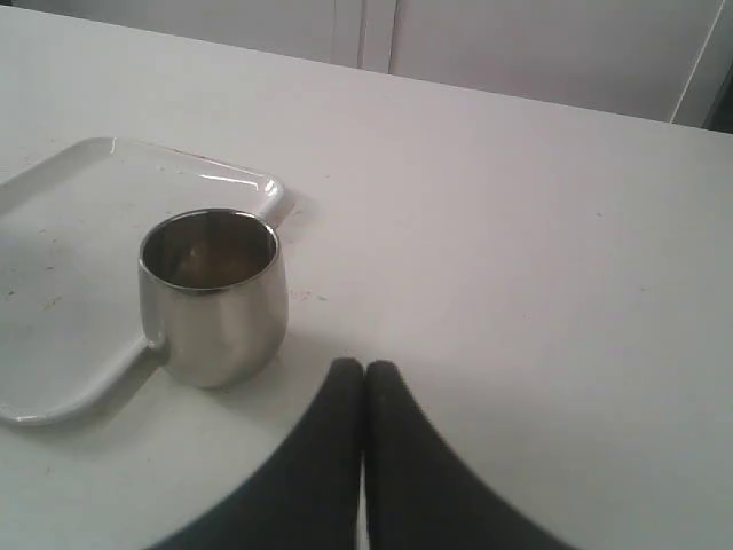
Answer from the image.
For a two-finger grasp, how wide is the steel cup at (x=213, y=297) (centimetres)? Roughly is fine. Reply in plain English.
The width across the steel cup at (x=213, y=297) works out to 7 centimetres.

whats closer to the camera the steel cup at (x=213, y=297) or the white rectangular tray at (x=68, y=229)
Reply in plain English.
Between the steel cup at (x=213, y=297) and the white rectangular tray at (x=68, y=229), the one closer to the camera is the steel cup.

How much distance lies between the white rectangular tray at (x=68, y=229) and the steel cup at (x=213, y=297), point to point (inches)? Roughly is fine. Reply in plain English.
A straight line from the white rectangular tray at (x=68, y=229) to the steel cup at (x=213, y=297) would be 8 inches long.

